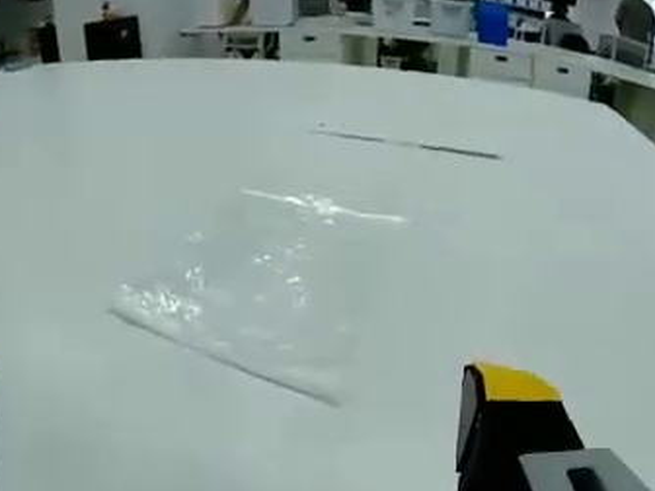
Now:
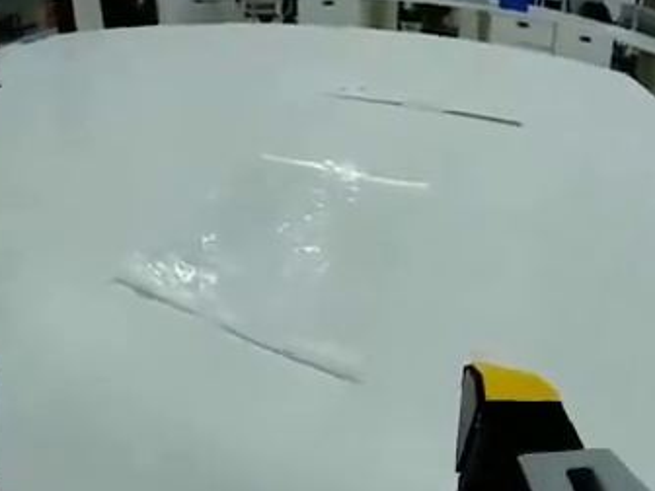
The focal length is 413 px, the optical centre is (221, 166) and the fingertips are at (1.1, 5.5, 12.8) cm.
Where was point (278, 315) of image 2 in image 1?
[263, 343]
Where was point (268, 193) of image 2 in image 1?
[249, 227]
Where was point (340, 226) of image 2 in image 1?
[320, 259]
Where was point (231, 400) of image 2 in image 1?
[217, 424]
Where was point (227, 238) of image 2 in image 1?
[211, 270]
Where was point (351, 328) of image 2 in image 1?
[334, 355]
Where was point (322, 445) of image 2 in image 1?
[309, 465]
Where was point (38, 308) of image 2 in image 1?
[25, 336]
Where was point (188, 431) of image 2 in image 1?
[176, 454]
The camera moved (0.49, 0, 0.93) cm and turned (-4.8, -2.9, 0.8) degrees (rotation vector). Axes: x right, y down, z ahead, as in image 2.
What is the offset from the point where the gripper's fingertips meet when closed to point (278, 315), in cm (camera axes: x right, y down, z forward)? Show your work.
Match in image 1: (263, 343)
Lens distortion: too large to triangulate
Depth by eye ≈ 23.4 cm
Right of the camera ≈ 3.4 cm
Down from the camera ≈ 8.9 cm
From the fingertips = (right, down, depth) - fingertips = (3.4, 8.9, 23.4) - (1.1, 5.5, 12.8) = (2.3, 3.4, 10.6) cm
Between the fingers? no
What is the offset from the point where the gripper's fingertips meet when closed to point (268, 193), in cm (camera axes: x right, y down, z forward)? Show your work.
Match in image 1: (249, 227)
Lens distortion: small
Corrected for the turn = (249, 227) rotated by (4.8, 2.9, -0.8) degrees = (270, 192)
Parallax in x = 270 - 268 = 2 px, too small to triangulate
Depth by eye ≈ 35.8 cm
Right of the camera = (x - centre x) * depth / focal length = (268 - 221) * 35.8 / 413 = 4.1 cm
Down from the camera = (y - centre y) * depth / focal length = (193 - 166) * 35.8 / 413 = 2.3 cm
From the fingertips = (right, down, depth) - fingertips = (4.1, 2.3, 35.8) - (1.1, 5.5, 12.8) = (3.0, -3.2, 23.0) cm
Between the fingers? no
